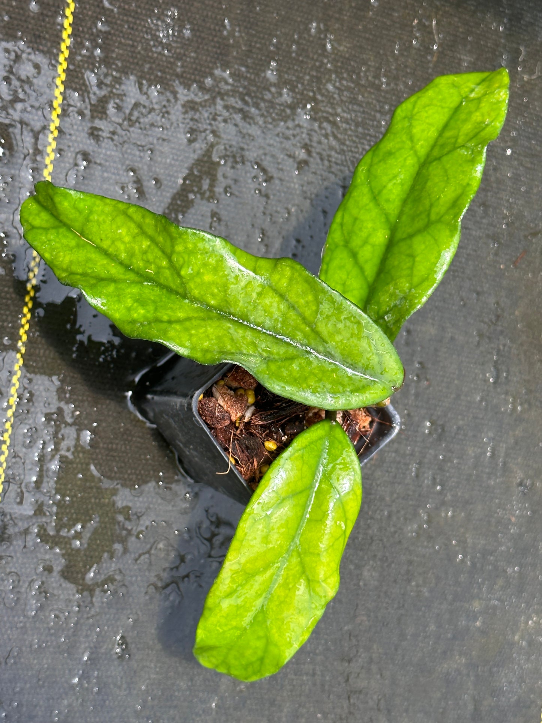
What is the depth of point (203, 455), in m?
0.329
